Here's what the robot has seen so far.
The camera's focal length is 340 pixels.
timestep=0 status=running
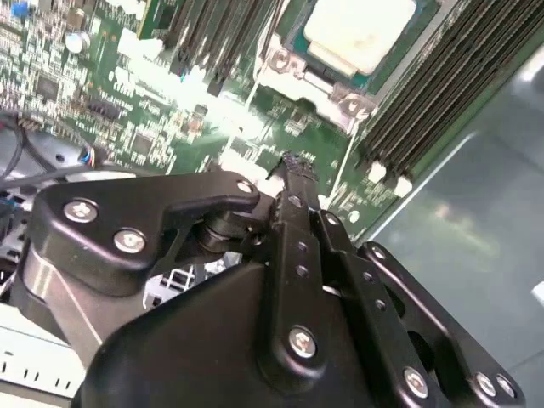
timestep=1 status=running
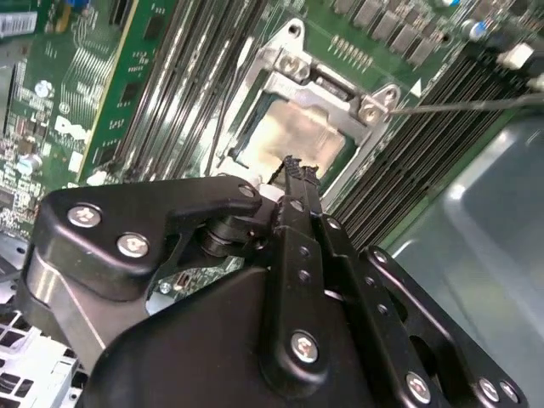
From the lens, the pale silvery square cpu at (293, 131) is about 16.8 cm away.
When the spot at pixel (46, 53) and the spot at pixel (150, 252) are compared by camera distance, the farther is the spot at pixel (46, 53).
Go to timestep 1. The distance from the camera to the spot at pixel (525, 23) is 14.8 cm.
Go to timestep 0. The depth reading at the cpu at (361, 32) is 16.4 cm.
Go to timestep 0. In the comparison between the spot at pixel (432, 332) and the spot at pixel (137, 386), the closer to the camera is the spot at pixel (137, 386).
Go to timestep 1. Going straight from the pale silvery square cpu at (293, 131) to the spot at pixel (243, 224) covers 7.5 cm.
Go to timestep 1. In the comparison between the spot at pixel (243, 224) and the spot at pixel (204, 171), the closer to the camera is the spot at pixel (243, 224).
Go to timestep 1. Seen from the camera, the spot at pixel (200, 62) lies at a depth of 15.6 cm.
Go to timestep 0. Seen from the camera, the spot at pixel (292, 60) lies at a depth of 17.5 cm.
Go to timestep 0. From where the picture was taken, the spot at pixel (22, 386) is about 21.3 cm away.
